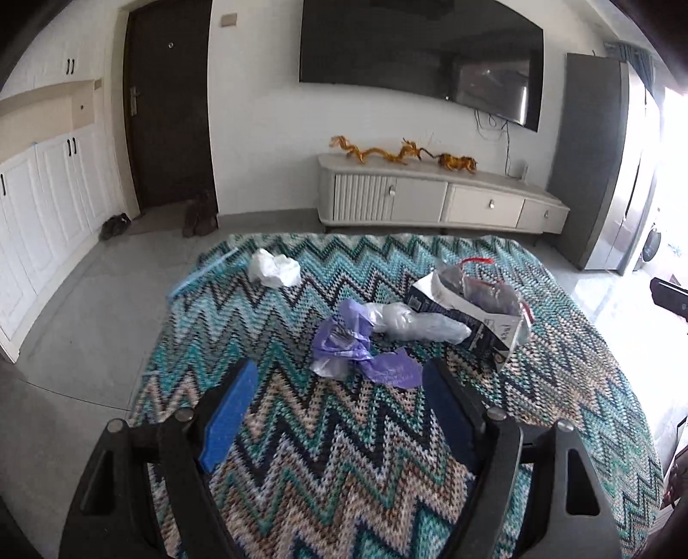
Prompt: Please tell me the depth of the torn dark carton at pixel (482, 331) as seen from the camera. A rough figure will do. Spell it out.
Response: two hundred thirty-four millimetres

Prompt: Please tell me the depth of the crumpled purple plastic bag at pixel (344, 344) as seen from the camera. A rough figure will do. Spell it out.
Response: two hundred nine millimetres

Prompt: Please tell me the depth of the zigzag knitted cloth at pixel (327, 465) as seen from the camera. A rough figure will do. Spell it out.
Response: one hundred sixty millimetres

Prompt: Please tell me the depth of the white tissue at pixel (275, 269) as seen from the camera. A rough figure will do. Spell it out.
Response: two hundred ninety-six millimetres

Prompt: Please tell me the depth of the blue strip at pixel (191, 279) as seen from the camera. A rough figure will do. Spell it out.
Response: two hundred ninety-eight millimetres

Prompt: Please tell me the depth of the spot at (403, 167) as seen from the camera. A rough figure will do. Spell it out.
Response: one thousand one hundred sixty-two millimetres

